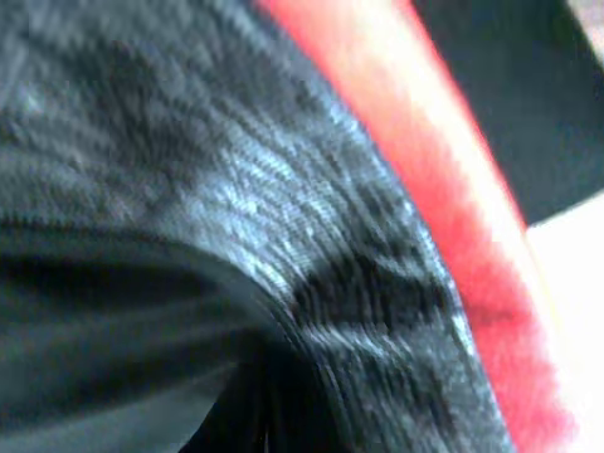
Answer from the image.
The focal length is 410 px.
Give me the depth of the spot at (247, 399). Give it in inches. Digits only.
2.7
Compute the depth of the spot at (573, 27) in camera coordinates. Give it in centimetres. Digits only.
11.3
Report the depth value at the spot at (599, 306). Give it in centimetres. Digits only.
18.2
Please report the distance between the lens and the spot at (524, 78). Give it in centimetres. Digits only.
11.8
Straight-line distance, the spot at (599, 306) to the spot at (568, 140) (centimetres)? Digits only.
9.0
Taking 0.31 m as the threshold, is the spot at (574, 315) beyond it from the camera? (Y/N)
N
